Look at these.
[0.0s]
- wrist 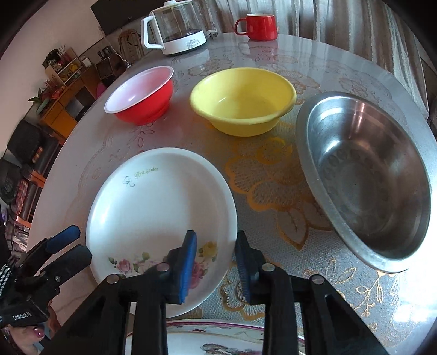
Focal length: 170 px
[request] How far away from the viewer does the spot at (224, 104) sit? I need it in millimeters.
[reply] 198 millimeters
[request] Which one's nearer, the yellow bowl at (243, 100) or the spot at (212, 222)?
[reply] The spot at (212, 222)
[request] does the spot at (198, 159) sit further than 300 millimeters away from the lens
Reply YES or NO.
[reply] NO
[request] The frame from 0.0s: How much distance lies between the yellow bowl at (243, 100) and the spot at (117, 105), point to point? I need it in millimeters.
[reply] 190 millimeters
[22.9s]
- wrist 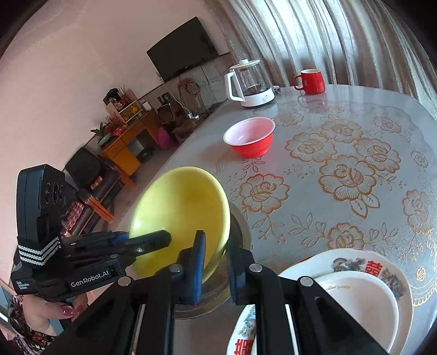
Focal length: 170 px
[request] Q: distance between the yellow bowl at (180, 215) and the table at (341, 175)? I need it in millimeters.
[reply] 262 millimeters
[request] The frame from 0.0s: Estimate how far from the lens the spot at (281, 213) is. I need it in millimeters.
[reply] 136 millimeters
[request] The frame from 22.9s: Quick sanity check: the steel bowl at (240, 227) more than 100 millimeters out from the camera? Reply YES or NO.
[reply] YES
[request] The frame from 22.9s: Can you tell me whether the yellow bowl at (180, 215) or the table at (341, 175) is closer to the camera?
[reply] The yellow bowl
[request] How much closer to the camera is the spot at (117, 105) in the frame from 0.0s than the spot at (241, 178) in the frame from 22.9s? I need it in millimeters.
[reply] 116 millimeters
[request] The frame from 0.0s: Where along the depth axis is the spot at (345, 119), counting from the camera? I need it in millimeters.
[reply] 126 millimeters
